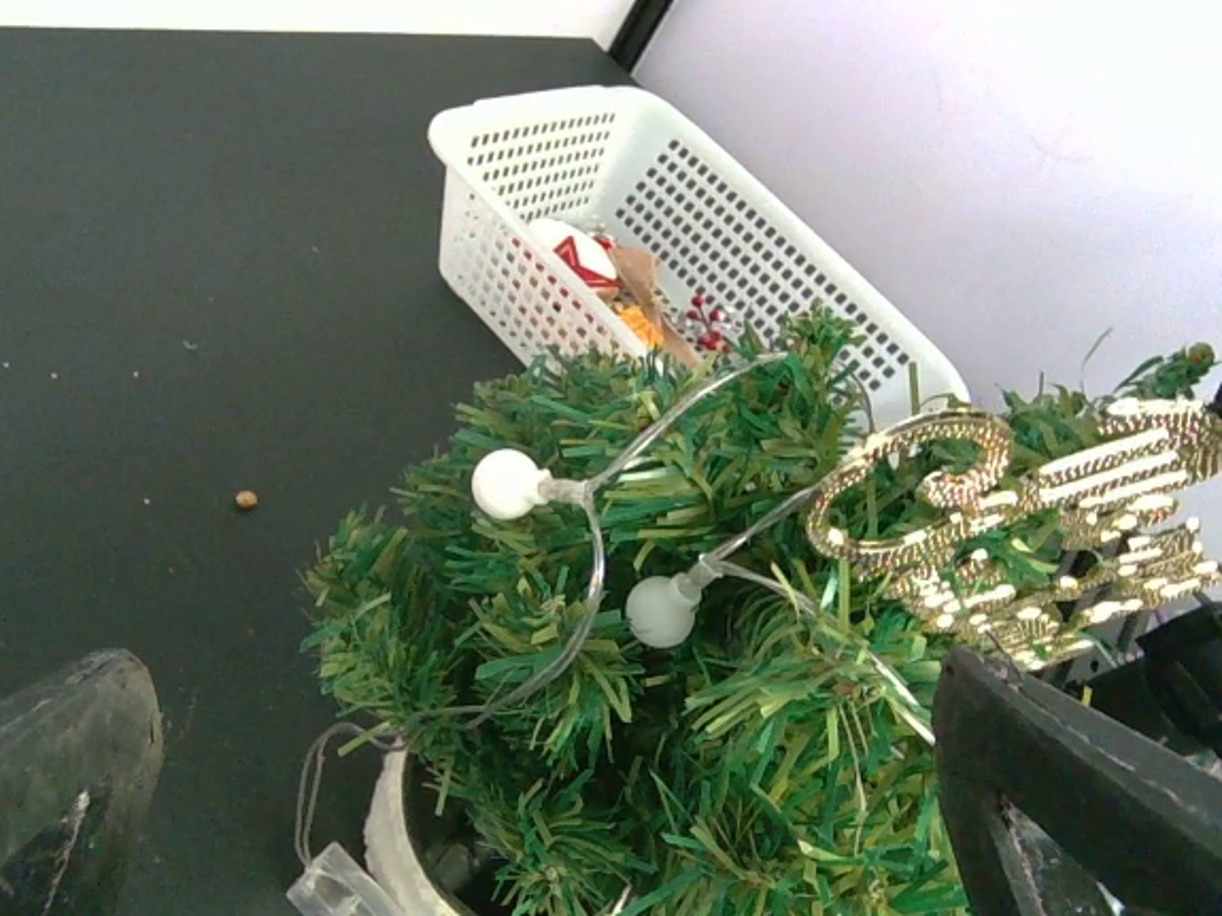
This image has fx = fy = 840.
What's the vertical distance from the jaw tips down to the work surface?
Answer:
27.6 cm.
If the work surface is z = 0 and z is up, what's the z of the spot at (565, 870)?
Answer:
19.2 cm.
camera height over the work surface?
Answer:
36.0 cm.
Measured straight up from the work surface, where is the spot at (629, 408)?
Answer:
24.9 cm.
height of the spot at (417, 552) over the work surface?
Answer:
17.4 cm.
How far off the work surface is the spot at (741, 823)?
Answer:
22.6 cm.
